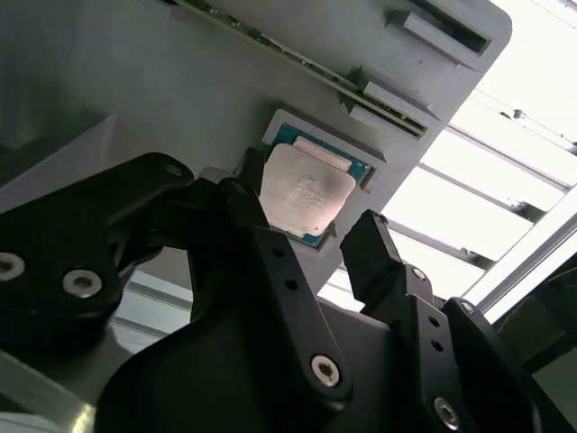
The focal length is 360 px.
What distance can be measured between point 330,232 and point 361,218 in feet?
0.136

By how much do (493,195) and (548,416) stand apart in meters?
0.138

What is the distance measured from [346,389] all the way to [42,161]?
0.129m

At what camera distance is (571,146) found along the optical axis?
0.179 meters

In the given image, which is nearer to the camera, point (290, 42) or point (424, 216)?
point (290, 42)

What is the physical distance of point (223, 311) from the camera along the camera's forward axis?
7.6 cm

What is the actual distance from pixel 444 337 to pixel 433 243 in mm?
134

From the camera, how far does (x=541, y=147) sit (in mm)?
179

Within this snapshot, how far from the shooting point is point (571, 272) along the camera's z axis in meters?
1.215

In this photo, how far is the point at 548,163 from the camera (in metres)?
0.184

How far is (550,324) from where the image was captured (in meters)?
1.392

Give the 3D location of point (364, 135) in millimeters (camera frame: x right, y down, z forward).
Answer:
(37, -38, 171)

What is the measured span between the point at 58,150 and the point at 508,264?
0.245 m

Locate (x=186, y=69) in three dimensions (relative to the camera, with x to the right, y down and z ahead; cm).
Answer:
(-4.5, -6.4, 15.8)

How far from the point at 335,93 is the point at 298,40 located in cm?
2.8

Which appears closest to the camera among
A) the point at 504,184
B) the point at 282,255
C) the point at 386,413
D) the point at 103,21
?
the point at 386,413

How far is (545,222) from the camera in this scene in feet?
0.657

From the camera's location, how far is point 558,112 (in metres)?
0.170

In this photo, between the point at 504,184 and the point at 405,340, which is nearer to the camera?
the point at 405,340

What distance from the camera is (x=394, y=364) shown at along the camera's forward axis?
8.0 cm

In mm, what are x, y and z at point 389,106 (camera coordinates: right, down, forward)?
(41, -43, 142)

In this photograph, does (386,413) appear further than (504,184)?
No

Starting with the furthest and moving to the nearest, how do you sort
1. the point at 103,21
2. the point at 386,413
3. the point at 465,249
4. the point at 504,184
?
the point at 465,249
the point at 504,184
the point at 103,21
the point at 386,413
